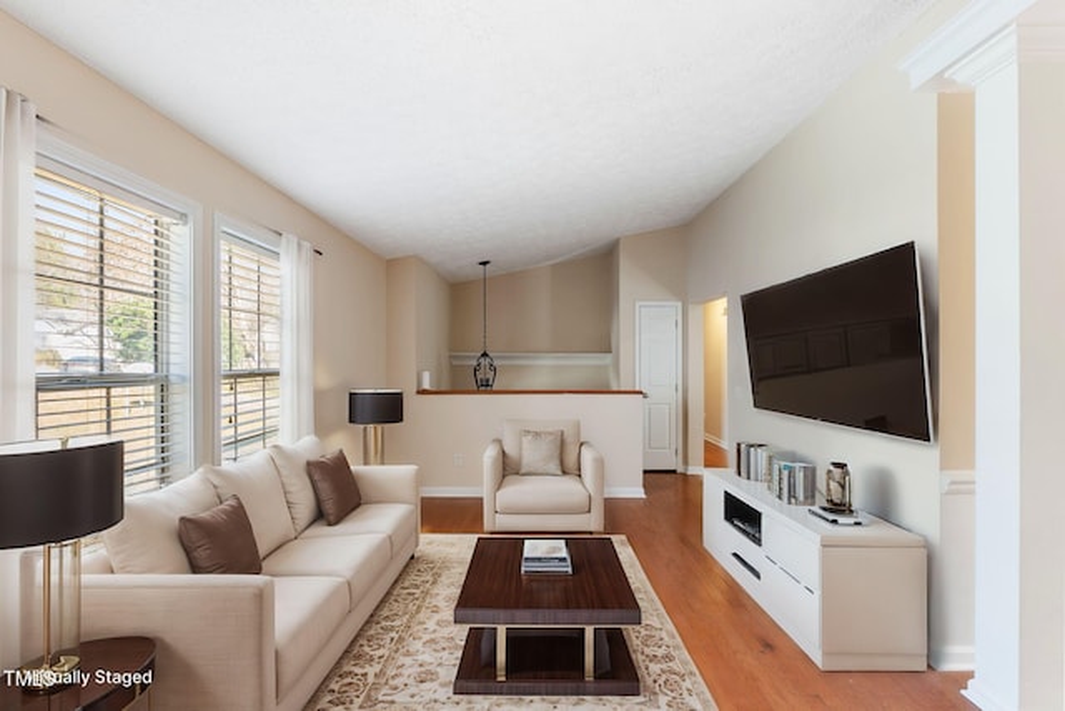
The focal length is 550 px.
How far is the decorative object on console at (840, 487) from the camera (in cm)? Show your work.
Endpoints: (837, 461), (839, 512)
Physical size ≈ 27.3 cm
Apparent size = √((839 - 837)² + (512 - 461)²) = 51 px
Distance from the camera = focal length · physical size / apparent size = 550 · 27.3 / 51 = 294.4 cm
